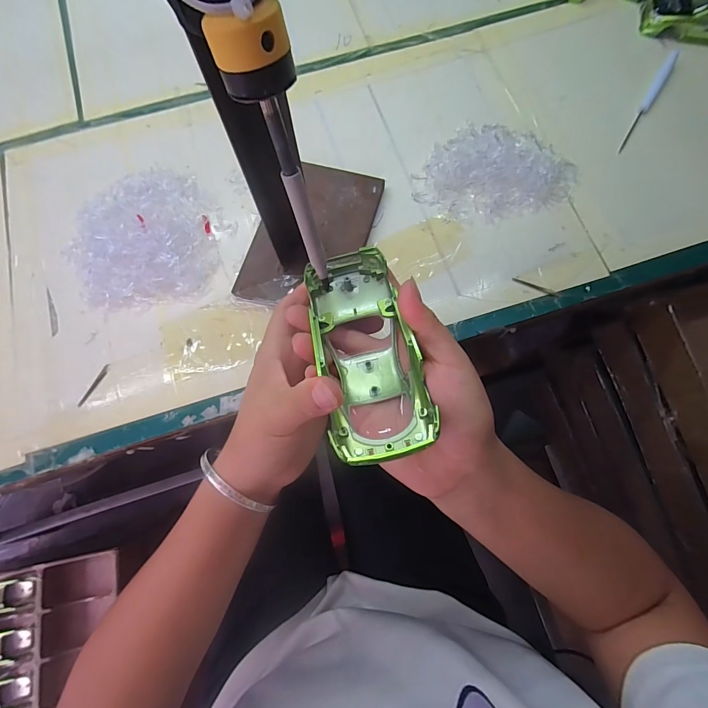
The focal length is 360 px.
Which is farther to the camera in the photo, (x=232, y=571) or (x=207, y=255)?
(x=207, y=255)

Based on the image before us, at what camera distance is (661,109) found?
1.182 feet

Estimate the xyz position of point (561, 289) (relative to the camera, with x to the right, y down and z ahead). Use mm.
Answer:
(182, -57, 320)

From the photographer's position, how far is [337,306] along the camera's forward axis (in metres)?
0.236

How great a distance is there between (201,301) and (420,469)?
246 mm

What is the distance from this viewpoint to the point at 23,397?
12.32 inches

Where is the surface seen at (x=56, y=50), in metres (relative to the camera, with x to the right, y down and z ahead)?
(-0.331, -0.337, 0.405)

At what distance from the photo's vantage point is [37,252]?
34.3 cm

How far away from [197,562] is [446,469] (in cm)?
16.7

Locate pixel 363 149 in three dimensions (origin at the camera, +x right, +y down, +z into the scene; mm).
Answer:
(10, -205, 365)

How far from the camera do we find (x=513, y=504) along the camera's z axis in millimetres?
205

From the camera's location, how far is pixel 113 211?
0.347 m

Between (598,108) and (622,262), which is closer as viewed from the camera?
(622,262)

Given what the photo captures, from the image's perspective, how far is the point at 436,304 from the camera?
32.2 centimetres

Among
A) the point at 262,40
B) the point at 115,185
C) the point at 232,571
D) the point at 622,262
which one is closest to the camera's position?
the point at 262,40

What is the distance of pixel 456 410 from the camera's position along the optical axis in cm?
18.1

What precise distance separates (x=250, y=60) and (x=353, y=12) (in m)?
0.406

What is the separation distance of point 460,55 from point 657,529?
56.3 cm

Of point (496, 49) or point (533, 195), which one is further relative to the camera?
point (496, 49)

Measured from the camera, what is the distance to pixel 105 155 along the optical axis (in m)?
0.371

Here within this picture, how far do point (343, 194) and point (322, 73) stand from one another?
0.163m

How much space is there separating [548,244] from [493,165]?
92 millimetres

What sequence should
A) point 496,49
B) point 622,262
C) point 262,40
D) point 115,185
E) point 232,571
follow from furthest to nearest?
point 496,49 > point 115,185 > point 622,262 > point 232,571 > point 262,40
